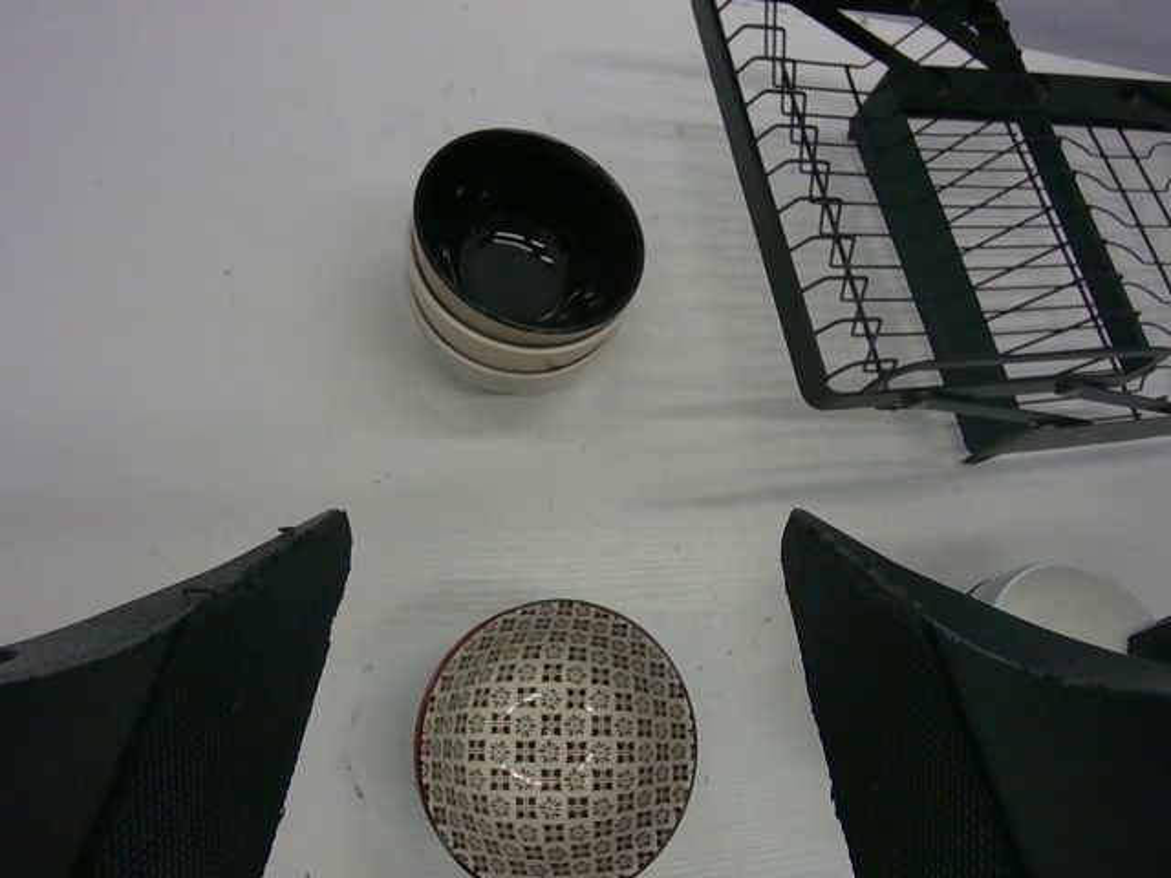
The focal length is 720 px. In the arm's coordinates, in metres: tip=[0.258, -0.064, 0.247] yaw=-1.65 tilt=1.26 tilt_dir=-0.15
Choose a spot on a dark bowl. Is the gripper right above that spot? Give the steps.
Dark bowl: pixel (526, 229)
Going straight down, the gripper lands at: (479, 659)
Offset right in the picture ≈ 0.009 m
Offset up in the picture ≈ 0.218 m
Picture right, in the arm's axes = (cos(yaw), sin(yaw)) = (cos(-1.65), sin(-1.65)) = (-0.079, -0.997)
Picture up, in the arm's axes = (-sin(yaw), cos(yaw)) = (0.997, -0.079)
Move = offset right * picture right + offset up * picture up = 0.009 * (-0.079, -0.997) + 0.218 * (0.997, -0.079) = (0.217, -0.026) m
New position = tip + move = (0.258, -0.064) + (0.217, -0.026) = (0.475, -0.090) m
Distance to move = sqrt(0.217^2 + (-0.026)^2) = 0.219 m
Lined up (within 0.02 m)? 0.219 >= 0.02, so no
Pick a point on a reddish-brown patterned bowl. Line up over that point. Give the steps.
Reddish-brown patterned bowl: pixel (555, 736)
Going straight down, the gripper lands at: (479, 659)
Offset right in the picture ≈ 0.040 m
Offset up in the picture ≈ -0.030 m
Picture right, in the arm's axes = (cos(yaw), sin(yaw)) = (cos(-1.65), sin(-1.65)) = (-0.079, -0.997)
Picture up, in the arm's axes = (-sin(yaw), cos(yaw)) = (0.997, -0.079)
Move = offset right * picture right + offset up * picture up = 0.040 * (-0.079, -0.997) + (-0.030) * (0.997, -0.079) = (-0.033, -0.038) m
New position = tip + move = (0.258, -0.064) + (-0.033, -0.038) = (0.225, -0.102) m
Distance to move = sqrt((-0.033)^2 + (-0.038)^2) = 0.050 m
Already lined up (within 0.02 m)? 0.050 >= 0.02, so no
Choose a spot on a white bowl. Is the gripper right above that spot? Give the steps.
White bowl: pixel (498, 355)
Going straight down, the gripper lands at: (479, 659)
Offset right in the picture ≈ -0.002 m
Offset up in the picture ≈ 0.136 m
Picture right, in the arm's axes = (cos(yaw), sin(yaw)) = (cos(-1.65), sin(-1.65)) = (-0.079, -0.997)
Picture up, in the arm's axes = (-sin(yaw), cos(yaw)) = (0.997, -0.079)
Move = offset right * picture right + offset up * picture up = -0.002 * (-0.079, -0.997) + 0.136 * (0.997, -0.079) = (0.136, -0.009) m
New position = tip + move = (0.258, -0.064) + (0.136, -0.009) = (0.394, -0.073) m
Distance to move = sqrt(0.136^2 + (-0.009)^2) = 0.136 m
Lined up (within 0.02 m)? 0.136 >= 0.02, so no
